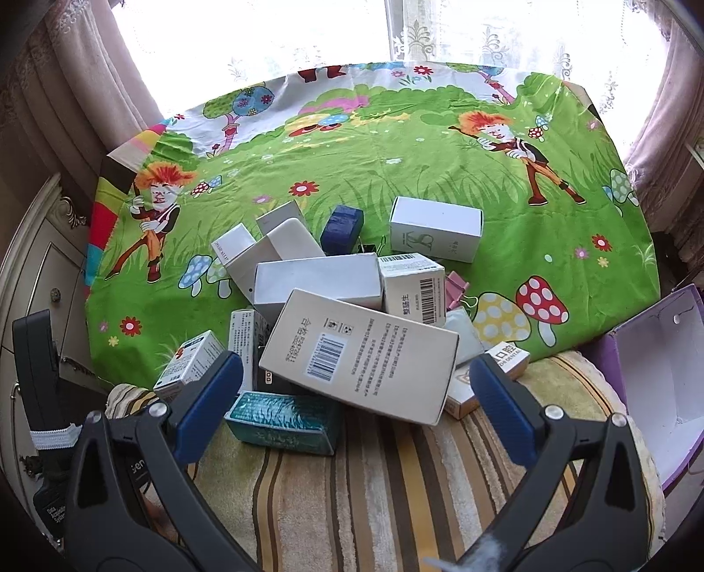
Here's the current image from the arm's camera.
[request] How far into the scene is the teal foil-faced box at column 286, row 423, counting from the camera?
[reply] approx. 14.1 cm
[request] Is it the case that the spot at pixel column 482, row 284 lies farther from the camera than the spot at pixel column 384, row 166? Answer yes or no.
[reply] no
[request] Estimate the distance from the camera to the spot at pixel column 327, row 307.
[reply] approx. 14.6 cm
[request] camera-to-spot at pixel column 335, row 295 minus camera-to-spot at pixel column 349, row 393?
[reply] approx. 5.2 cm
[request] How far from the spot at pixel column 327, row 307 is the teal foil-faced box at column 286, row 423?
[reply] approx. 7.6 cm
